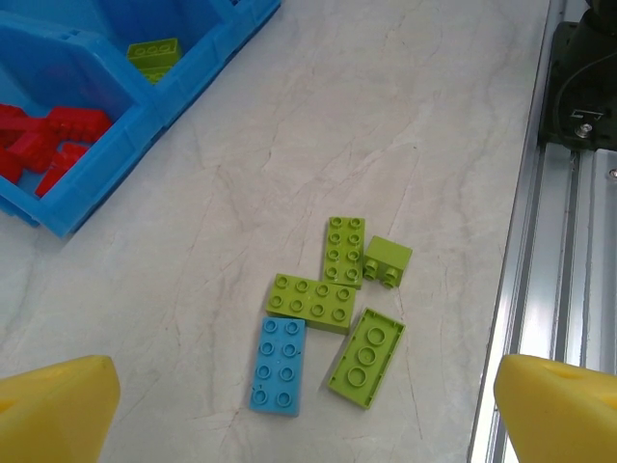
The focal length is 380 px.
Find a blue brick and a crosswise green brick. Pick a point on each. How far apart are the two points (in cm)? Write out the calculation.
Blue brick: at (275, 394), depth ≈ 25.1 cm
Crosswise green brick: at (387, 258), depth ≈ 28.2 cm
Difference across the image ≈ 12.1 cm
Depth difference = 28.2 - 25.1 = 3.1 cm
Straight-line distance = √(difference across the image² + depth difference²) = √(12.1² + 3.1²) = 12.5 cm
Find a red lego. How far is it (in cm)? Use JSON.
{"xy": [75, 124], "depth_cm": 40.1}
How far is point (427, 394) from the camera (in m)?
0.259
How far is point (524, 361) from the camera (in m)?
0.084
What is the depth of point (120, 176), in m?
0.370
